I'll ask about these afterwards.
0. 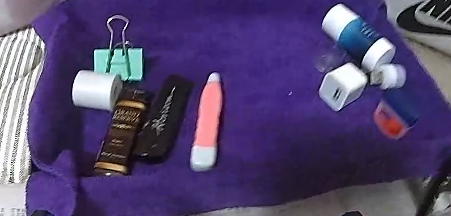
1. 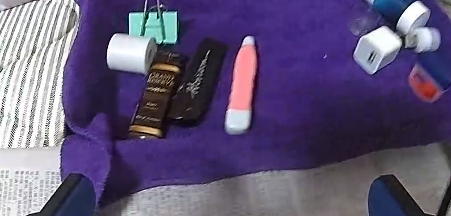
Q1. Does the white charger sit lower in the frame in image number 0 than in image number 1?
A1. yes

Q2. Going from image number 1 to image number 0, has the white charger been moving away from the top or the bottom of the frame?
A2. the top

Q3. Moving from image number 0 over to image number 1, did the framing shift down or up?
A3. down

